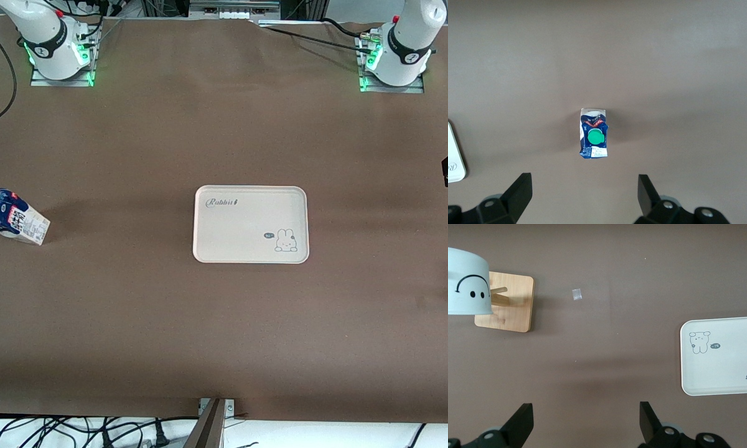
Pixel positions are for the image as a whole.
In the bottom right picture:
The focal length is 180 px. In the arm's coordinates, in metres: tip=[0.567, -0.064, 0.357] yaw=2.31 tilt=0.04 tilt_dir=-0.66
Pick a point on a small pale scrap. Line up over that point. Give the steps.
Small pale scrap: pixel (577, 294)
Going straight down, the gripper lands at: (600, 347)
Gap right in the image ≈ -0.065 m
Gap up in the image ≈ 0.153 m
Image right, in the arm's axes = (cos(yaw), sin(yaw)) = (cos(2.31), sin(2.31)) = (-0.674, 0.739)
Image up, in the arm's axes = (-sin(yaw), cos(yaw)) = (-0.739, -0.674)
Move = gap right · image right + gap up · image up = -0.065 · (-0.674, 0.739) + 0.153 · (-0.739, -0.674) = (-0.069, -0.151) m
New position = tip + move = (0.567, -0.064) + (-0.069, -0.151) = (0.498, -0.215) m
Distance to move = √((-0.069)² + (-0.151)²) = 0.166 m
Already lined up (within 0.02 m)? 0.166 ≥ 0.02, so no
